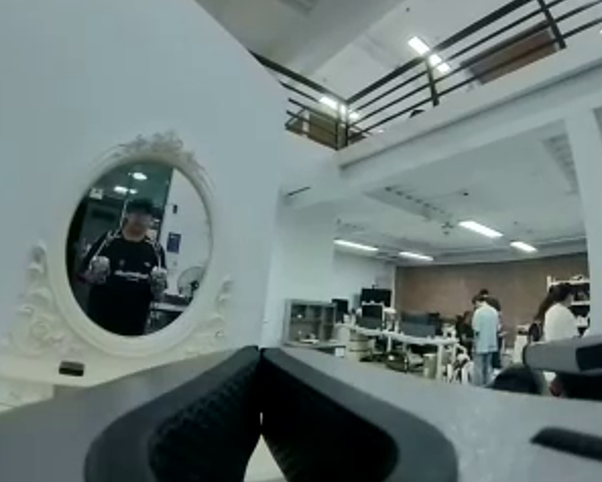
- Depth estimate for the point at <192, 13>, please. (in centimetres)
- Around 99.4 centimetres.
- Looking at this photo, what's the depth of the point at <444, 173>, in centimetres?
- 318.0 centimetres, roughly.
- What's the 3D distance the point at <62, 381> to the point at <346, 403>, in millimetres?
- About 859 millimetres.
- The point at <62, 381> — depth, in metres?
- Roughly 0.606 metres from the viewpoint.
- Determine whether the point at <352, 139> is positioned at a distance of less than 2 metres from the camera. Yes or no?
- No.
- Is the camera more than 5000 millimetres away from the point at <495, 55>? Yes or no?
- No.
